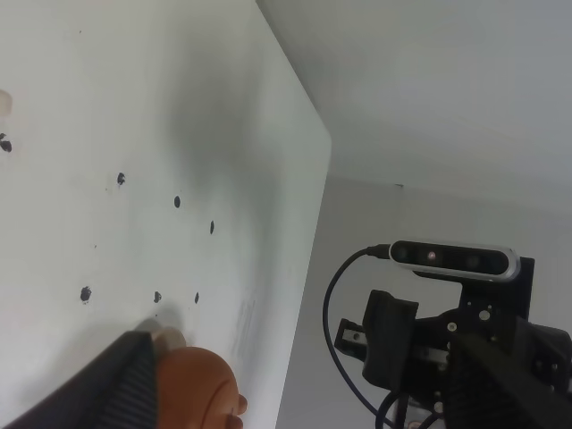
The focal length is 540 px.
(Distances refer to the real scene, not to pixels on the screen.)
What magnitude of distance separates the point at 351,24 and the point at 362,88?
11.5 cm

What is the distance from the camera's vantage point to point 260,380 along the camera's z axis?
589 millimetres

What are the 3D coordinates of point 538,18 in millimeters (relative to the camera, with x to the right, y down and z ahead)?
(196, -156, 434)

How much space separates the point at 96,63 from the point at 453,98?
16.34 inches

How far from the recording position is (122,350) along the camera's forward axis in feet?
0.355

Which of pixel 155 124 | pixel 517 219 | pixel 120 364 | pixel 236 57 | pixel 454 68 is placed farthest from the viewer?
pixel 517 219

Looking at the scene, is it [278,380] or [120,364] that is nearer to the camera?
[120,364]

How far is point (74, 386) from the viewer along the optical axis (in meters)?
0.095

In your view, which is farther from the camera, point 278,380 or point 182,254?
point 278,380

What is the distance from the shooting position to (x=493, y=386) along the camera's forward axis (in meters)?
0.098

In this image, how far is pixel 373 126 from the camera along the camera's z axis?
68.5cm

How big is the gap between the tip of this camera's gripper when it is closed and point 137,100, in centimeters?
22.6

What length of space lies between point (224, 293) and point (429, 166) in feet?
1.394

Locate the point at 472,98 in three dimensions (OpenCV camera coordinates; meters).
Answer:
(0.191, -0.123, 0.577)

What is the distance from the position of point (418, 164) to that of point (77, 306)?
1.916ft

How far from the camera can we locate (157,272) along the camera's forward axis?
0.355 m

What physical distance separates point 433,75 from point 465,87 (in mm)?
38

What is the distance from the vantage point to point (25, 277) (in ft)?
0.822

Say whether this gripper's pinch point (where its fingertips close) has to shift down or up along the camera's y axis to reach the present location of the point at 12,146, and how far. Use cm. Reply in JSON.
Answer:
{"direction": "up", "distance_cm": 6.0}

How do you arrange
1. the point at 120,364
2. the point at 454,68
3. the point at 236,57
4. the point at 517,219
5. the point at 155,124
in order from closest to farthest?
the point at 120,364 → the point at 155,124 → the point at 236,57 → the point at 454,68 → the point at 517,219

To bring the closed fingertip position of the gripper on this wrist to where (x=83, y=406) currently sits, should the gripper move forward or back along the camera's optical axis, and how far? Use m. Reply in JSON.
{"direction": "back", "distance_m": 0.036}

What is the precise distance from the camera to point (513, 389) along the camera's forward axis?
3.69 inches

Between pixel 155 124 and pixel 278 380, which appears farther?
pixel 278 380

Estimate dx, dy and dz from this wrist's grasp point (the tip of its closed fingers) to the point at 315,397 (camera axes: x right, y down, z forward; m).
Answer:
(0.035, 0.253, 0.724)

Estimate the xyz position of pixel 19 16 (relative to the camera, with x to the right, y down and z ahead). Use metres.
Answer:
(-0.113, -0.082, 0.226)

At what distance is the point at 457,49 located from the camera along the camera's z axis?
0.499m
